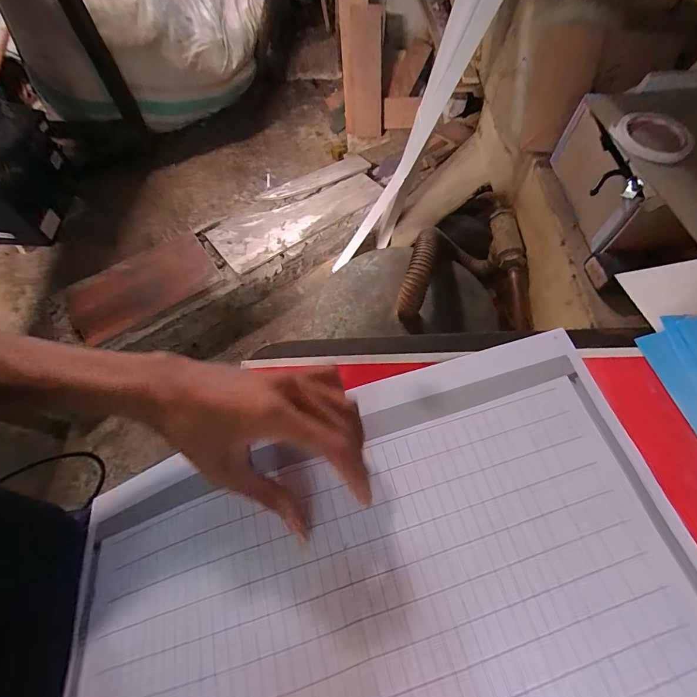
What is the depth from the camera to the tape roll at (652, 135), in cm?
53.6
